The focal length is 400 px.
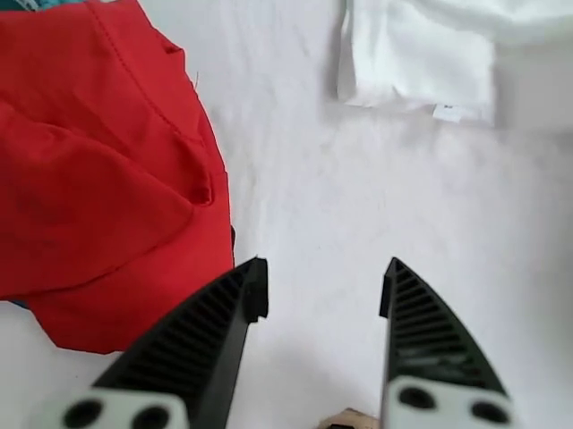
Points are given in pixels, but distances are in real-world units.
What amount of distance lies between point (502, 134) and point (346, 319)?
0.478 feet

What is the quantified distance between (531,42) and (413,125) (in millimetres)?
80

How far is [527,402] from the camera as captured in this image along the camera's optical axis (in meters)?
0.245

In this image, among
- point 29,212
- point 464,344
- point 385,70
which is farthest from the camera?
point 385,70

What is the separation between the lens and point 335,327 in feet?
0.845

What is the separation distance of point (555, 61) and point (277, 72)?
162 millimetres

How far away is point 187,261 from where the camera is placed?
0.730ft

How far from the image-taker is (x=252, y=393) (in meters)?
0.266

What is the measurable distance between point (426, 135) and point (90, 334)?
22.6 centimetres

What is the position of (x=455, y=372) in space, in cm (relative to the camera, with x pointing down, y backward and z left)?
(3.2, -8.1, -3.4)

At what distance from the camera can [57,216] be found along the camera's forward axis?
0.190 metres

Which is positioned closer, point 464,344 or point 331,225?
point 464,344

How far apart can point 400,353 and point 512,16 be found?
0.232 meters

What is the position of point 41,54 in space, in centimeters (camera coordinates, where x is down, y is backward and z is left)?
(-7.3, -18.4, 11.1)

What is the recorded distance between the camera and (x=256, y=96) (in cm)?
25.6

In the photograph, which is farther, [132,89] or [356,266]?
[356,266]

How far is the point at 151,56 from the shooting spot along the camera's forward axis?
20.4 cm

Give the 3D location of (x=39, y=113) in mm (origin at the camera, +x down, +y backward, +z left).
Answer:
(-46, -184, 112)

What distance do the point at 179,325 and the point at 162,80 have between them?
5.84 inches

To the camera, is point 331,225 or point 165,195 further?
point 331,225

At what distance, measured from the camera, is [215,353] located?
9.2cm

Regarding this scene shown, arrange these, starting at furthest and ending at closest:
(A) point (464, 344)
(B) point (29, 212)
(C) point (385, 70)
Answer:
(C) point (385, 70)
(B) point (29, 212)
(A) point (464, 344)

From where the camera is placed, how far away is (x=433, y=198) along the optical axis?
246 mm
